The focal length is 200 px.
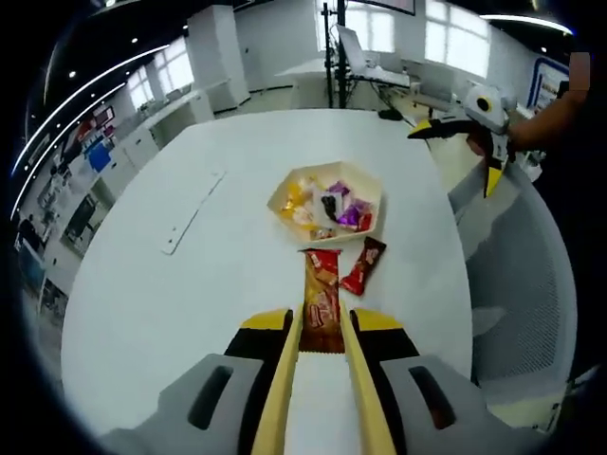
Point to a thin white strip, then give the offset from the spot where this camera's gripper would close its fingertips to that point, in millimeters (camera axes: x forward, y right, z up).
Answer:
(190, 213), offset (296, -312, 78)

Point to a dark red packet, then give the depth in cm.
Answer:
(362, 265), 29.2 cm

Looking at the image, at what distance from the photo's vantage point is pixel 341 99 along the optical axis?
0.879 m

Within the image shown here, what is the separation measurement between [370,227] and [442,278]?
15.1 cm

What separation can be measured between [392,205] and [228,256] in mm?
331

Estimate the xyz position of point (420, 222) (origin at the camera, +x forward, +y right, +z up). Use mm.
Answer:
(350, 196, 5)

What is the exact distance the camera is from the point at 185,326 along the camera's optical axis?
253 millimetres

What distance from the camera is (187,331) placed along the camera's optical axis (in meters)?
0.248

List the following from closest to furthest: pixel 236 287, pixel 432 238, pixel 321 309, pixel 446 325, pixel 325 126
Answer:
pixel 321 309
pixel 446 325
pixel 236 287
pixel 432 238
pixel 325 126

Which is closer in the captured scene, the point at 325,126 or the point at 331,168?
the point at 331,168

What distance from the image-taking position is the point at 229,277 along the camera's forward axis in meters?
0.311

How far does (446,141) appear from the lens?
6.500 ft

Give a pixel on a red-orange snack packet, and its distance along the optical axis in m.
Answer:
(322, 298), 0.138 m

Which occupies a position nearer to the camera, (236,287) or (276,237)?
(236,287)

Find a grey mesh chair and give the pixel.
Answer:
(522, 284)

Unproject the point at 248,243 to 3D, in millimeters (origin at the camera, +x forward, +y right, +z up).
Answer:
(353, -130, -34)

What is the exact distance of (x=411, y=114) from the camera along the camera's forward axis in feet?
7.835

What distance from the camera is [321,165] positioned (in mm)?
426

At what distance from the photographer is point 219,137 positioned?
2.251 feet

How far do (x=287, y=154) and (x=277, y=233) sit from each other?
26.7 centimetres

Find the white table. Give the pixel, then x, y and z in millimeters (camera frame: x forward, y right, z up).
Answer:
(171, 294), at (290, -282, -133)

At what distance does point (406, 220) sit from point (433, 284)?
0.442 feet

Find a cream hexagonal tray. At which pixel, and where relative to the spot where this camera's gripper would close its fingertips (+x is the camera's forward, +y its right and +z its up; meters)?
(282, 197), offset (0.266, -0.069, 0.104)
